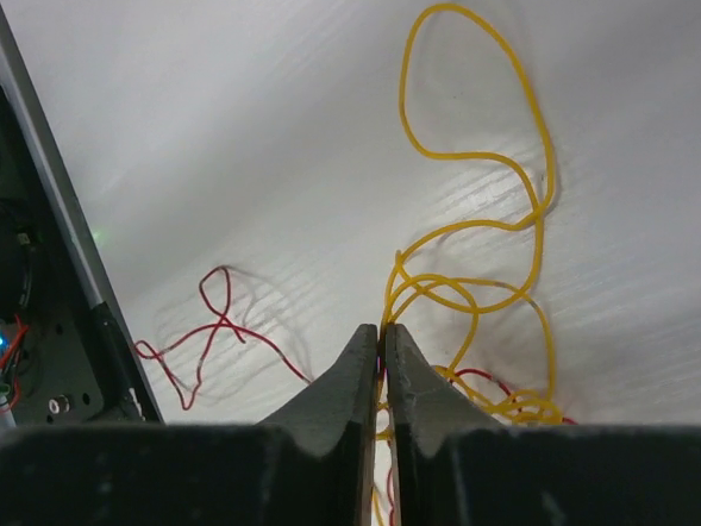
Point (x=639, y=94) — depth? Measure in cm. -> It's roughly 14.0 centimeters from the lens.
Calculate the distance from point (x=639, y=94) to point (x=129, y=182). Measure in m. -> Approximately 0.223 meters.
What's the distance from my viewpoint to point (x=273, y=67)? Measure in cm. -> I'd say 20.6 centimeters.
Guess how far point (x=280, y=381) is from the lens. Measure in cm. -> About 22.0 centimeters.
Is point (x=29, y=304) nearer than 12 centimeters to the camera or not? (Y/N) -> N.
